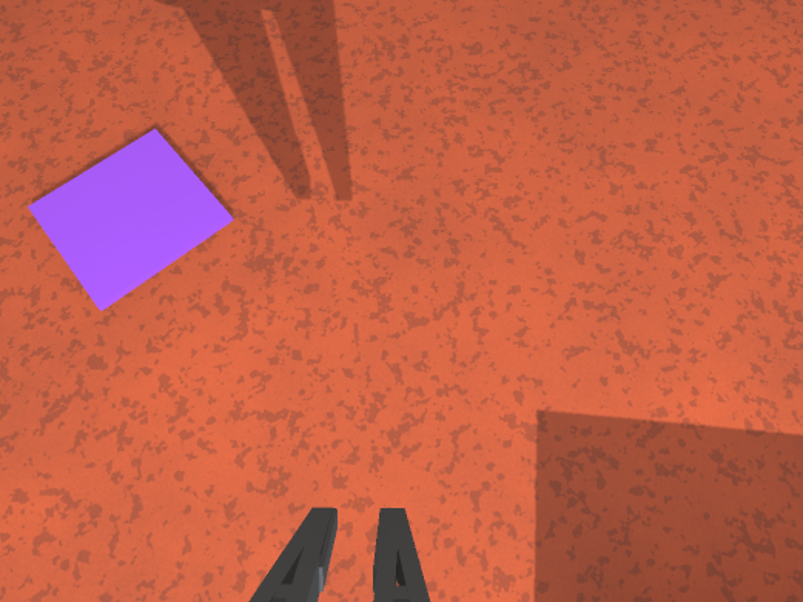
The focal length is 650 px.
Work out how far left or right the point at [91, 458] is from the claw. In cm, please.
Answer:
It comes to 7.8 centimetres to the left.
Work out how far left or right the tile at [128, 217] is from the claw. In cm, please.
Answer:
It comes to 8.2 centimetres to the left.
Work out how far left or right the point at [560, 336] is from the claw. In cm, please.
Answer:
It comes to 5.1 centimetres to the right.
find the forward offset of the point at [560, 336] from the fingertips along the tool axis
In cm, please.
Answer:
That'd be 7.9 centimetres.
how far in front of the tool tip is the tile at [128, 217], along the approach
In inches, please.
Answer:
Close to 4.0 inches.
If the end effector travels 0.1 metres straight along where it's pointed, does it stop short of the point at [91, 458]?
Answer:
no
